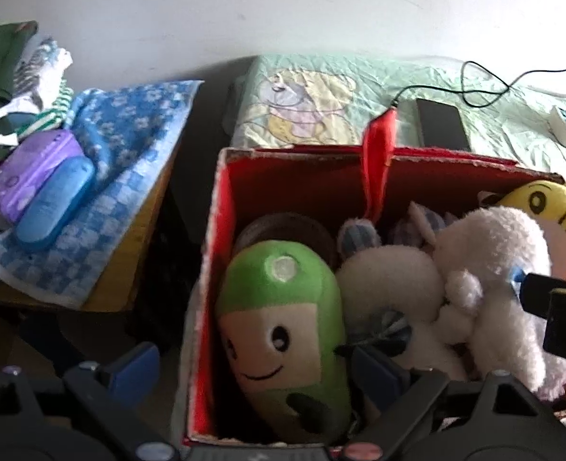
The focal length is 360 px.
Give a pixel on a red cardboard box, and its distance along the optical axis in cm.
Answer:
(219, 212), 22.0 cm

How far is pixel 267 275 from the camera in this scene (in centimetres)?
18.2

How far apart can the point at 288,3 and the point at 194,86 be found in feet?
0.719

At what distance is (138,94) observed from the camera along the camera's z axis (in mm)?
548

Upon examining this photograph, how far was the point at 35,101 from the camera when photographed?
418 millimetres

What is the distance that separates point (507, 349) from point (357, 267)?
0.331 feet

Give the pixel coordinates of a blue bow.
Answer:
[517, 274]

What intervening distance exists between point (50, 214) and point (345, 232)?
33.9 centimetres

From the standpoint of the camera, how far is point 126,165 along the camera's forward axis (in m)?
0.443

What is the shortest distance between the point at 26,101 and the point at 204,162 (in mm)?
462

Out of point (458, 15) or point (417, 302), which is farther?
point (458, 15)

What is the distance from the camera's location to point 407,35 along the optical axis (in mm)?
548

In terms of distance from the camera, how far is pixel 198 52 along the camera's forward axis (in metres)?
0.597

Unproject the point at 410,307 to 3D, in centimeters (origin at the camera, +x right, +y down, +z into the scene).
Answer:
(7.2, 4.2, 18.6)

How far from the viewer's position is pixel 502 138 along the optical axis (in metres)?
0.469

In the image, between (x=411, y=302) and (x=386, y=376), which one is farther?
(x=411, y=302)

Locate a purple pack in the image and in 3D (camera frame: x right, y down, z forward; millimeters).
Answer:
[31, 179], at (-319, -73, 367)

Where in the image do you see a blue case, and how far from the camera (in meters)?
(57, 207), 0.364 meters

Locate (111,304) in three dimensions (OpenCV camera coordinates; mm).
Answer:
(-179, 75, 332)

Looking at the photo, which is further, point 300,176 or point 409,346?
point 300,176

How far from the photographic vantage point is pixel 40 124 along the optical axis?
0.446m

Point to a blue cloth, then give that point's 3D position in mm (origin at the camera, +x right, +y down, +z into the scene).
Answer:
[116, 183], at (-202, -60, 399)
